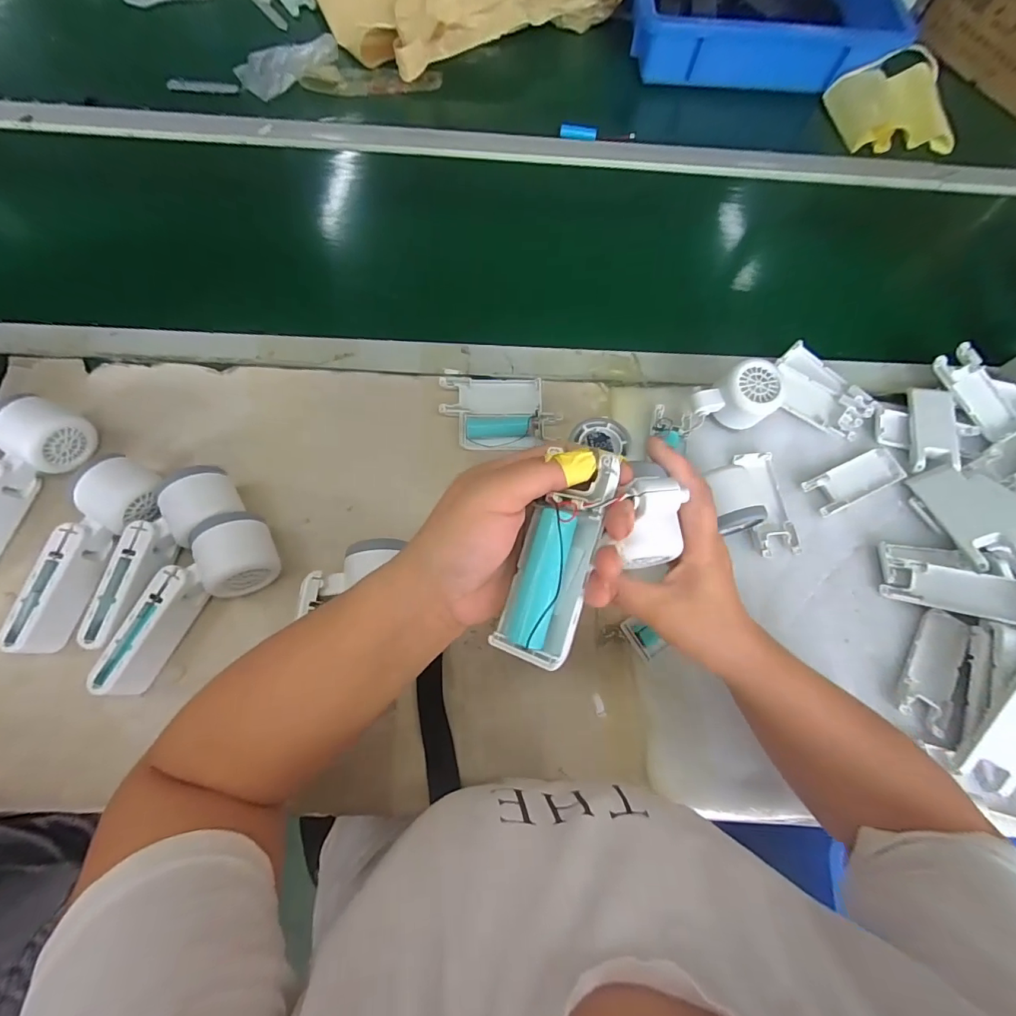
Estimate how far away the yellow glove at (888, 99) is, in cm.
67.7
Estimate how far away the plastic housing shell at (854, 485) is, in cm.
47.2
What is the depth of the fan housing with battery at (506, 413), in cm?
48.1
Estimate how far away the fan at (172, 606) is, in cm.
39.4
